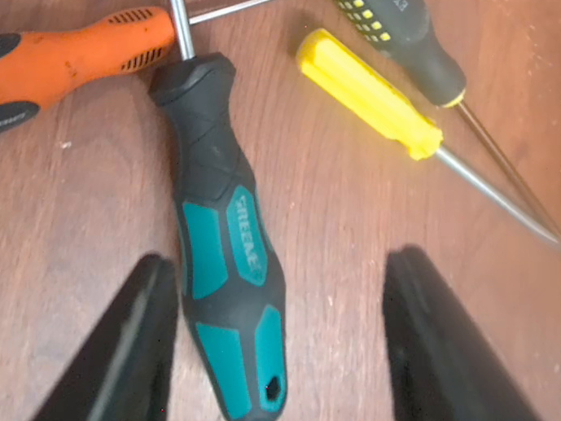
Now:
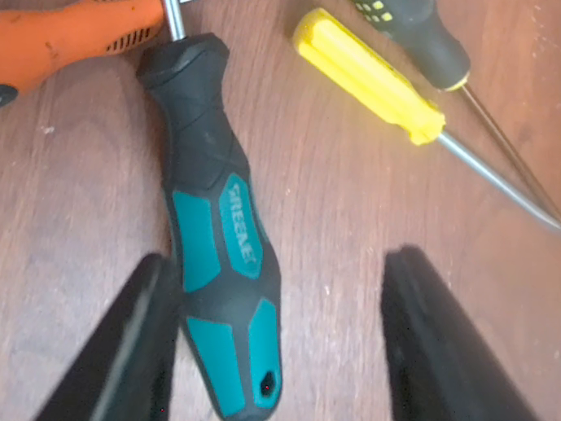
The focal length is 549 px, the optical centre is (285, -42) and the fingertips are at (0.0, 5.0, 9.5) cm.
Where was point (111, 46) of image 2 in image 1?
[125, 65]
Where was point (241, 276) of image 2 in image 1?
[247, 283]
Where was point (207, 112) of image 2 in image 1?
[215, 128]
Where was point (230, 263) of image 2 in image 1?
[237, 271]
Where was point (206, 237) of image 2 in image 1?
[214, 246]
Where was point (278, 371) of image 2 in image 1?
[283, 378]
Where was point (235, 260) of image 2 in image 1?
[242, 268]
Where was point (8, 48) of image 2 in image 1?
[31, 67]
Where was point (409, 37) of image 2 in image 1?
[406, 56]
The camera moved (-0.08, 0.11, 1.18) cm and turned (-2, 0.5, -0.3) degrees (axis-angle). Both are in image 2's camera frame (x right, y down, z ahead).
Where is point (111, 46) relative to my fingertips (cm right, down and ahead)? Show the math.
In image 1: (125, 65)
Lens distortion: small
Corrected for the turn = (125, 65) rotated by (2, -0.5, 0.3) degrees = (120, 45)
Shift in x = 120 − 111 = 9 px, too small to triangulate
Estimated depth ≈ 16.4 cm
Right of the camera = (x − centre x) × depth / focal length = (111 − 285) × 16.4 / 549 = -5.2 cm
Down from the camera = (y − centre y) × depth / focal length = (46 − (-42)) × 16.4 / 549 = 2.6 cm
From the fingertips = (right, down, depth) − fingertips = (-5.2, 2.6, 16.4) − (0.0, 5.0, 9.5) = (-5.2, -2.4, 6.9) cm
Is that point where the fingertips would close? no
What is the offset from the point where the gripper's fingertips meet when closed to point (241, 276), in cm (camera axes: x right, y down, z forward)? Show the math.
In image 1: (247, 283)
Lens distortion: small
Corrected for the turn = (247, 283) rotated by (2, -0.5, 0.3) degrees = (241, 258)
Shift in y = 258 − 276 = -18 px
Pixels from centre = 258 − (-42) = 300 px
Depth = (focal length × move down − pixels from centre × move ahead) / shift = (549 × 0.11 − 300 × 1.18) / (-18) = (60.39 − 354) / (-18) = -293.61 / (-18) = 16.3 cm
Right of the camera ≈ -1.3 cm
Down from the camera ≈ 8.8 cm
From the fingertips = (right, down, depth) − fingertips = (-1.3, 8.8, 16.3) − (0.0, 5.0, 9.5) = (-1.3, 3.8, 6.8) cm
Is that point where the fingertips would close? no
